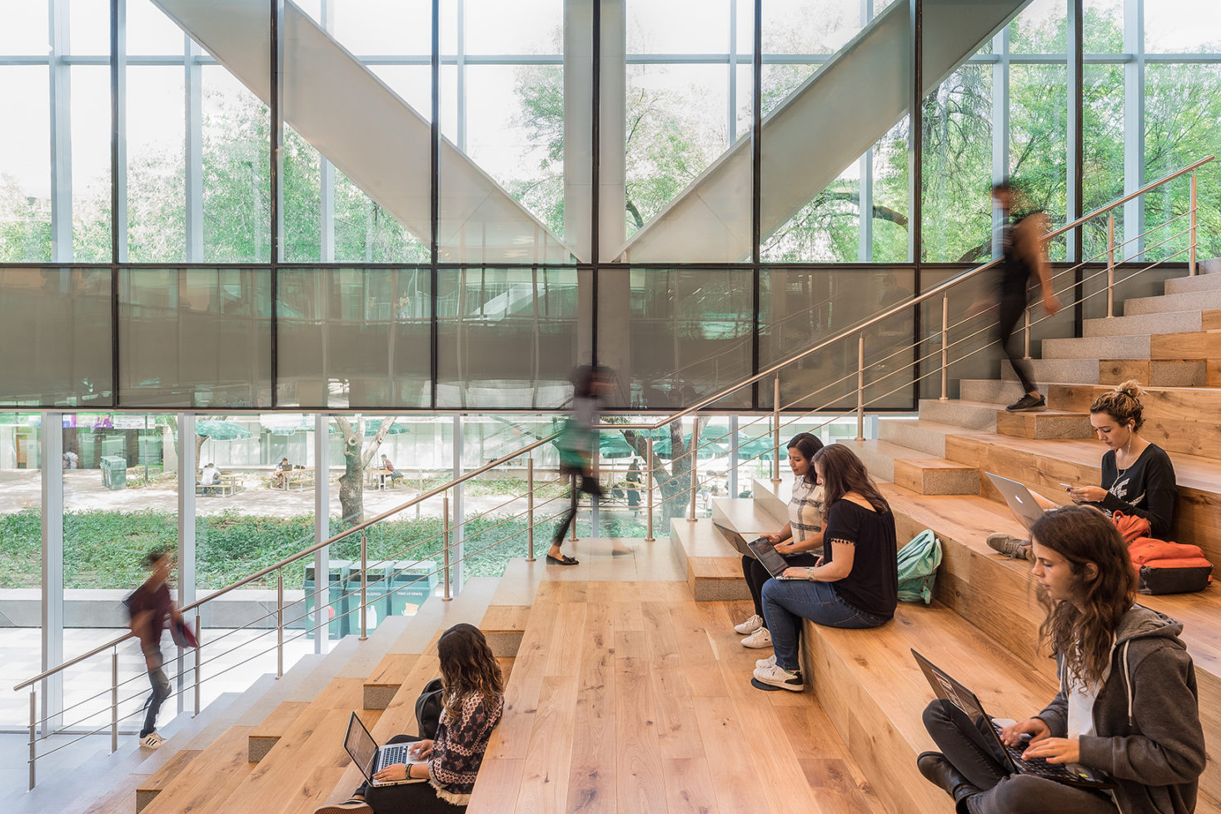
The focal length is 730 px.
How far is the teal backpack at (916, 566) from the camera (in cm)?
360.7
